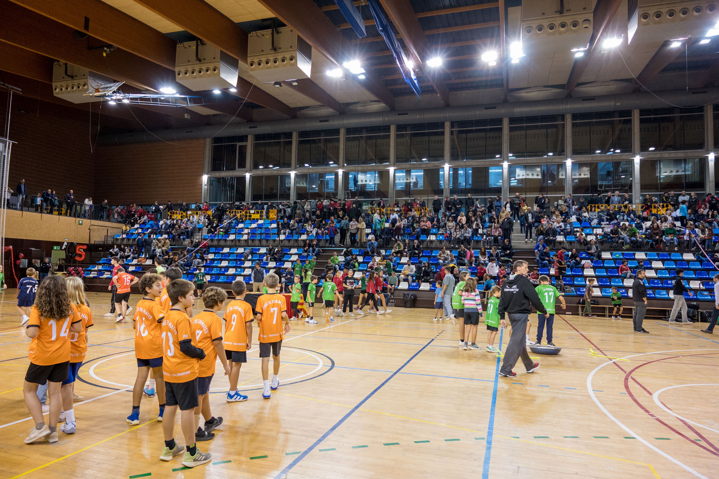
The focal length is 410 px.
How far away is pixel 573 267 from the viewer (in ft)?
59.7

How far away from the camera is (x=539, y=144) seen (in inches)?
1014

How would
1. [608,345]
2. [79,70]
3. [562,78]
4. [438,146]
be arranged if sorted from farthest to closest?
1. [438,146]
2. [562,78]
3. [79,70]
4. [608,345]

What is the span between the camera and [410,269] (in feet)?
62.8

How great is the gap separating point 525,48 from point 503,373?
1257 centimetres

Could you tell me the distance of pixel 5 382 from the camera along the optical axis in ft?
19.3

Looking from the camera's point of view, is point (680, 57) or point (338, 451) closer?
point (338, 451)

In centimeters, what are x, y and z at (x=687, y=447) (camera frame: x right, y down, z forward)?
(321, 204, 404)

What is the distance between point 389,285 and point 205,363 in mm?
14004

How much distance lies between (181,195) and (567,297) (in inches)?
1058

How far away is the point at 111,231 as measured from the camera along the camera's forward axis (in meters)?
27.9

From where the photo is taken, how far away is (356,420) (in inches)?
183

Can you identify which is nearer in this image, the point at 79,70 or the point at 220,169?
the point at 79,70

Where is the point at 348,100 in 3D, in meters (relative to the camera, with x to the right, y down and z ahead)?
(-0.68, -8.84, 26.17)

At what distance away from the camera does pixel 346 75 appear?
21359 mm

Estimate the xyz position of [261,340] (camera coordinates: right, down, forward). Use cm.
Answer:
(-130, 134, 548)

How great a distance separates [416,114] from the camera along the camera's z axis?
26266mm

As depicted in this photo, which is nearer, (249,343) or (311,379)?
(249,343)

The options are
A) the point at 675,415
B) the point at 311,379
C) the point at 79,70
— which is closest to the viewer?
the point at 675,415

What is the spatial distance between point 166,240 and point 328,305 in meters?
14.6

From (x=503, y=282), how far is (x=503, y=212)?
15322 millimetres

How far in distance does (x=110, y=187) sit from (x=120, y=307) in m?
24.7

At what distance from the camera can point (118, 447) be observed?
3.93m
